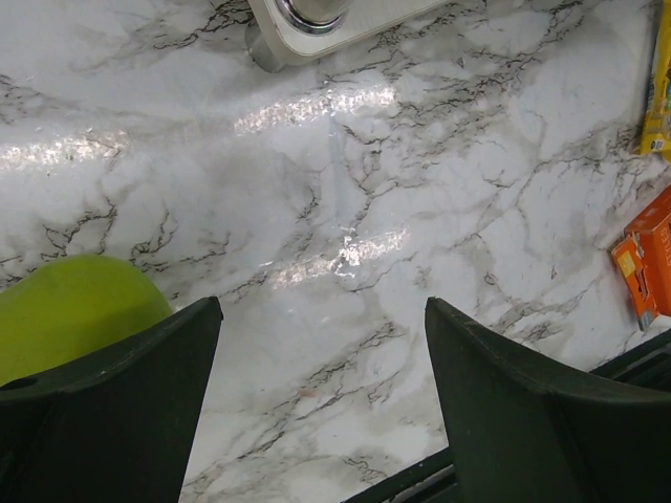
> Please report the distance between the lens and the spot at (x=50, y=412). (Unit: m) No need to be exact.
~0.06m
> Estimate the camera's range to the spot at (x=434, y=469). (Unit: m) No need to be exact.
~0.32m
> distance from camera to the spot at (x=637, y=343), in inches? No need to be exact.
~16in
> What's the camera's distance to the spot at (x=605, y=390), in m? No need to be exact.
~0.07m
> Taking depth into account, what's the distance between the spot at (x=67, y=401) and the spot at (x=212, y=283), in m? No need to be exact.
~0.15m
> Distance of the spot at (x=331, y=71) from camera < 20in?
yes
